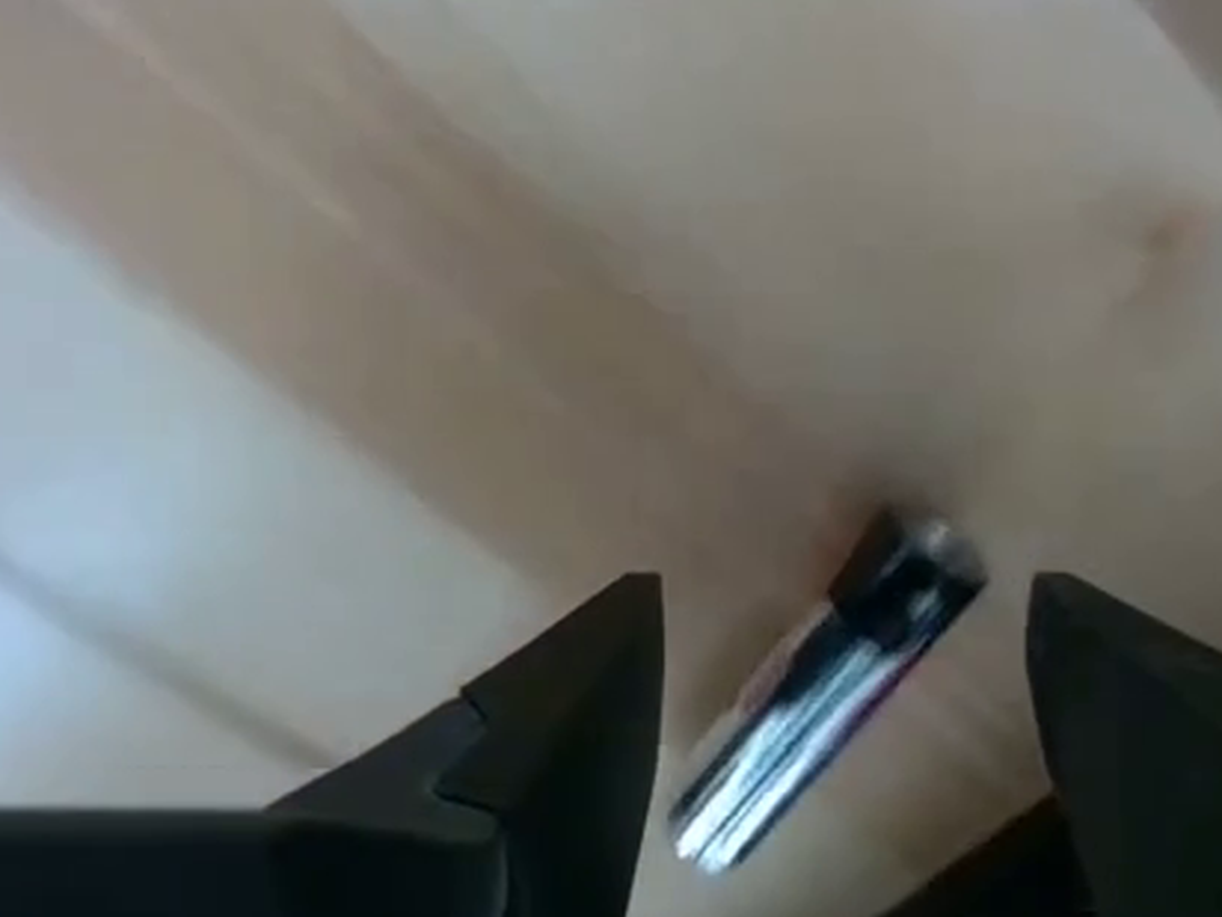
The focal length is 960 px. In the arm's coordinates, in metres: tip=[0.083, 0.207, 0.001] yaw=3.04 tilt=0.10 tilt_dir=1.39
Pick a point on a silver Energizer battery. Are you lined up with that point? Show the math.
Silver Energizer battery: pixel (906, 586)
Where the gripper would land: (846, 615)
Gap right in the picture ≈ 0.007 m
Gap up in the picture ≈ 0.005 m
Picture right, in the arm's axes = (cos(yaw), sin(yaw)) = (cos(3.04), sin(3.04)) = (-0.995, 0.101)
Picture up, in the arm's axes = (-sin(yaw), cos(yaw)) = (-0.101, -0.995)
Move = gap right · picture right + gap up · picture up = 0.007 · (-0.995, 0.101) + 0.005 · (-0.101, -0.995) = (-0.007, -0.004) m
New position = tip + move = (0.083, 0.207) + (-0.007, -0.004) = (0.076, 0.203) m
Distance to move = √((-0.007)² + (-0.004)²) = 0.008 m
Lined up (within 0.02 m)? 0.008 < 0.02, so yes
